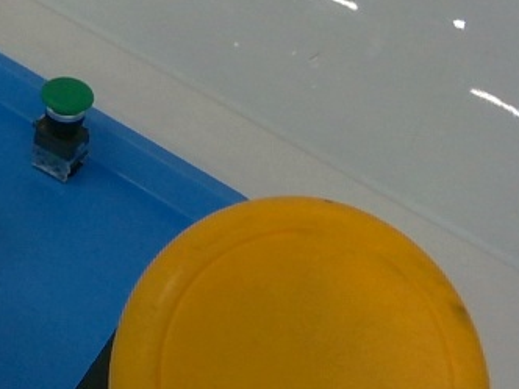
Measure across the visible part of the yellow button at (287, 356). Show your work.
Real span ≈ 3.9 cm
Opposite edges: (111, 356), (483, 356)
Span in the image = 483 - 111 = 372 px
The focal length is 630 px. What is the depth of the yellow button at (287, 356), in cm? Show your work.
Depth = focal length × real span / span in the image = 630 × 3.9 / 372 = 6.6 cm
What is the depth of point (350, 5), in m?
0.57
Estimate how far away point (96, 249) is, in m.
0.45
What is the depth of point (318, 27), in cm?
58.1
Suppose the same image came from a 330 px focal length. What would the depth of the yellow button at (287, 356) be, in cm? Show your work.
Depth = focal length × real span / span in the image = 330 × 3.9 / 372 = 3.5 cm
